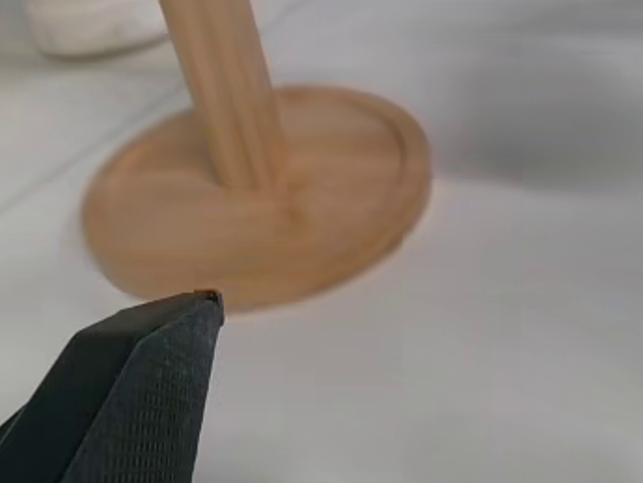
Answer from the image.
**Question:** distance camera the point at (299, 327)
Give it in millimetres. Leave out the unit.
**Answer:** 229

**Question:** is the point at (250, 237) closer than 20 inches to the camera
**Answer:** yes

